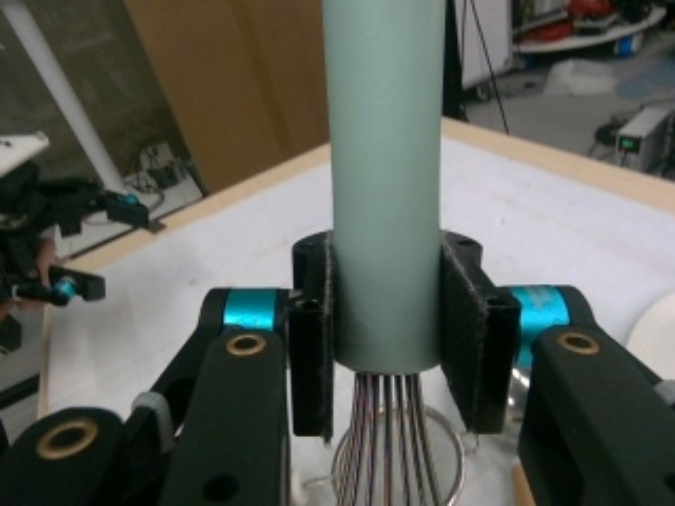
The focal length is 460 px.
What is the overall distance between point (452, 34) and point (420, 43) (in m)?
1.414

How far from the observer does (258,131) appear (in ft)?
6.343

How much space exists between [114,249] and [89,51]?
2.071 meters

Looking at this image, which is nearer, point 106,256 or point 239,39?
point 106,256

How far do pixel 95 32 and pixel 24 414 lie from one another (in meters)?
1.761

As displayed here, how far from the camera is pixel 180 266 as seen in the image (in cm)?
49.9

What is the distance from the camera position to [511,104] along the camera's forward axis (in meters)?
2.307

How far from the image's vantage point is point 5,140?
35.6 centimetres

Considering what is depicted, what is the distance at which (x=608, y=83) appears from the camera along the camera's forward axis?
2.183 metres

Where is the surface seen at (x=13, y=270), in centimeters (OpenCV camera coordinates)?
(-25.4, 1.4, 35.6)

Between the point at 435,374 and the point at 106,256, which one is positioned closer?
the point at 435,374

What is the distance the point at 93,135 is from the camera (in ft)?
6.625

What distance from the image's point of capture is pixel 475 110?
2.337 m

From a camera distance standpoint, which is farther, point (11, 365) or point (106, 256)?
point (11, 365)

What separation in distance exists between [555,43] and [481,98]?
51.2 cm

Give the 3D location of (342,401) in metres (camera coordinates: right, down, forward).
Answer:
(0.003, 0.098, 0.302)

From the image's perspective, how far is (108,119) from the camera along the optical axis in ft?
7.716

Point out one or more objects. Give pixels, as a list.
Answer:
- wires (395, 433)
